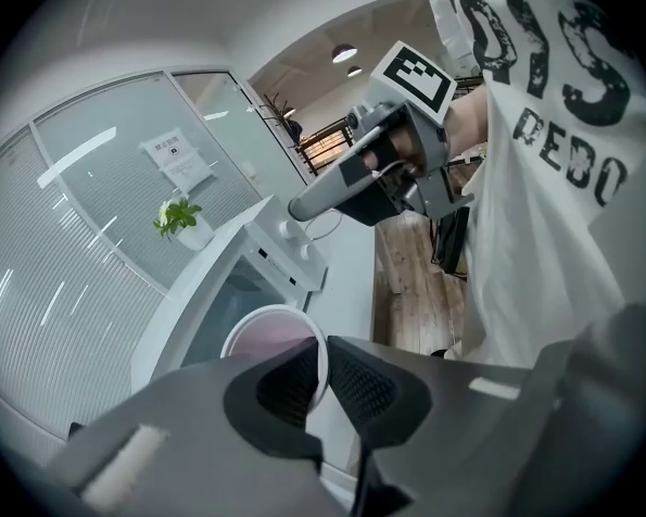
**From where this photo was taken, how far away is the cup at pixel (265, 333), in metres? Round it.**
0.12 metres

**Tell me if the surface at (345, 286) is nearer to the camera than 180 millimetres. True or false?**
False

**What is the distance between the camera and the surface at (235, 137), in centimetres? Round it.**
122 centimetres

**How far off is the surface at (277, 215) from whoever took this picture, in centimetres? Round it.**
33 centimetres

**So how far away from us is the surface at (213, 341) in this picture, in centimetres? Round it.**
40 centimetres

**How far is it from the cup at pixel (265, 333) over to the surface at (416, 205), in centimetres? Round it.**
18 centimetres

